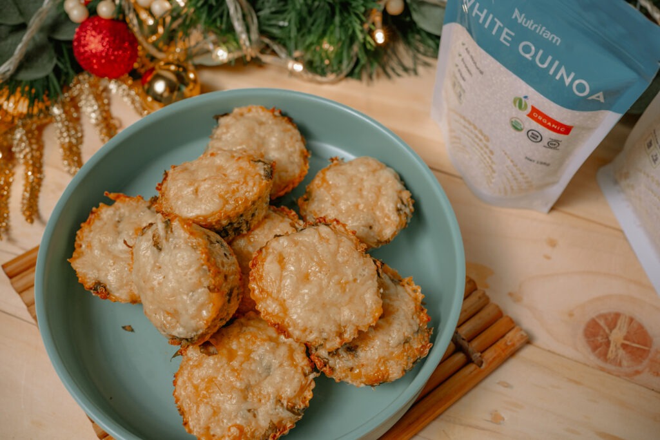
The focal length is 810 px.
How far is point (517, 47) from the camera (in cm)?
41.1
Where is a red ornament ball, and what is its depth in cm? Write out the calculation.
Location: (105, 47)
Opposite edges: (76, 29), (133, 63)
Apparent span = √((133 − 76)² + (63 − 29)²) = 66 px
Physical span ≈ 3.9 cm
Depth = focal length × physical span ÷ apparent span = 810 × 3.9 ÷ 66 = 47.9 cm
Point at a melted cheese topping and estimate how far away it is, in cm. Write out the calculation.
Location: (317, 286)
Opposite edges: (253, 258), (380, 312)
Apparent span = √((380 − 253)² + (312 − 258)²) = 138 px
Physical span ≈ 6.8 cm
Depth = focal length × physical span ÷ apparent span = 810 × 6.8 ÷ 138 = 39.9 cm
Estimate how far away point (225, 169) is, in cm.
41.7
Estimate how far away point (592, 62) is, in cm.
39.5
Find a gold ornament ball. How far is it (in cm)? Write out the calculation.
Location: (170, 84)
Opposite edges: (144, 92), (196, 75)
Apparent span = √((196 − 144)² + (92 − 75)²) = 55 px
Physical span ≈ 3.4 cm
Depth = focal length × physical span ÷ apparent span = 810 × 3.4 ÷ 55 = 50.1 cm
